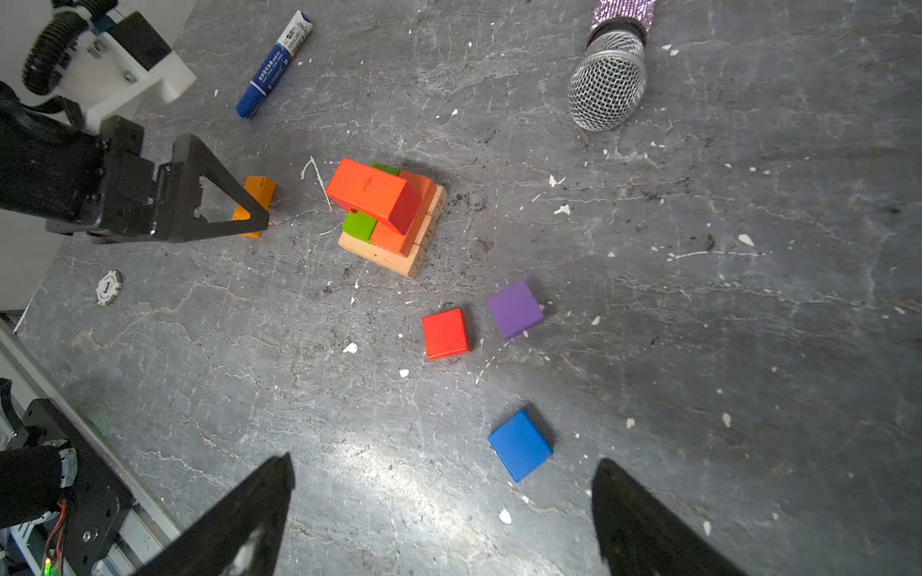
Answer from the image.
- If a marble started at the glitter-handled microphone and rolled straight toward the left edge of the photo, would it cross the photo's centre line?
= yes
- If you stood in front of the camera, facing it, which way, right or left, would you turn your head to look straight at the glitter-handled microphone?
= left
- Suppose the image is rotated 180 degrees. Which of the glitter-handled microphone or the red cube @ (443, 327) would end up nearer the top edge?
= the red cube
